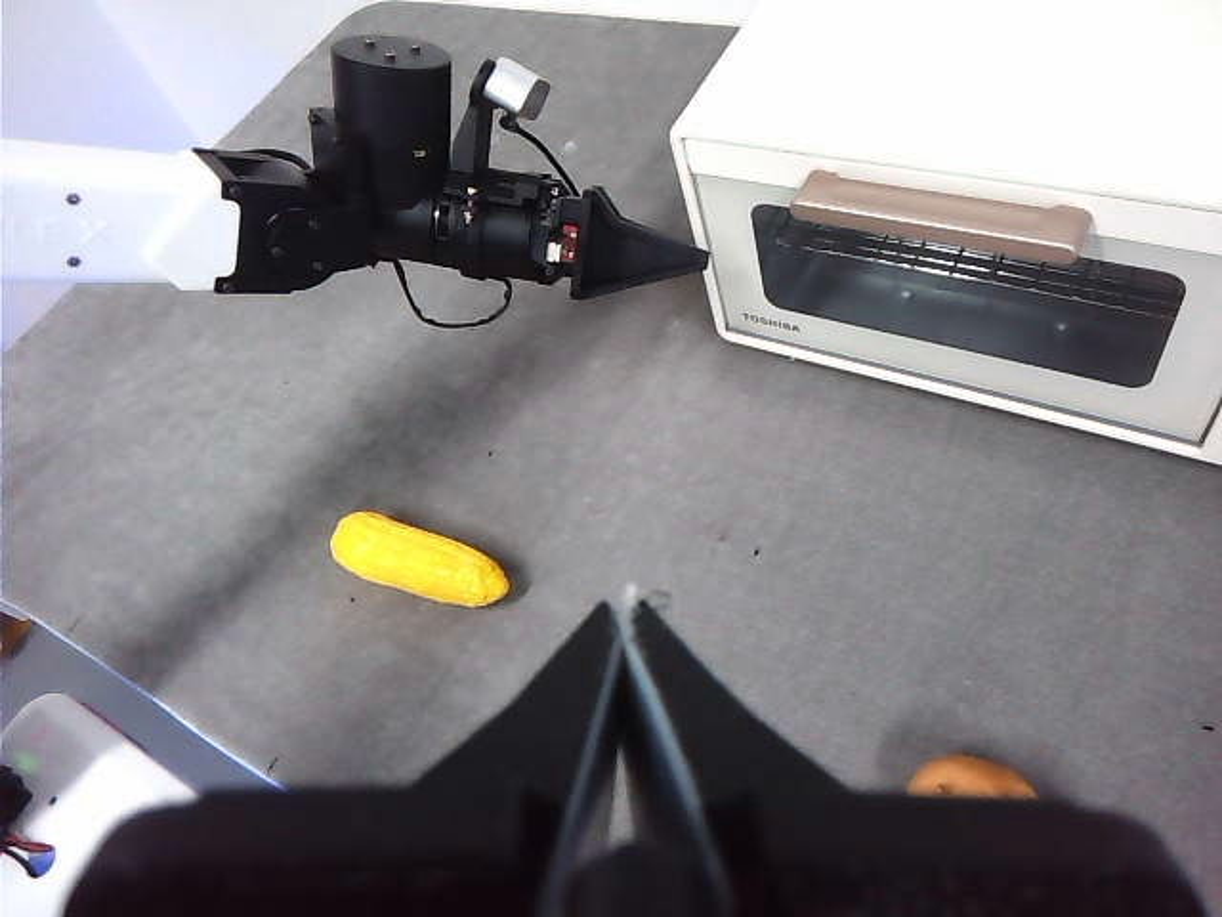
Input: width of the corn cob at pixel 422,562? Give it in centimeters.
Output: 4.1
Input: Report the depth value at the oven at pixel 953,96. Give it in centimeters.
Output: 42.9
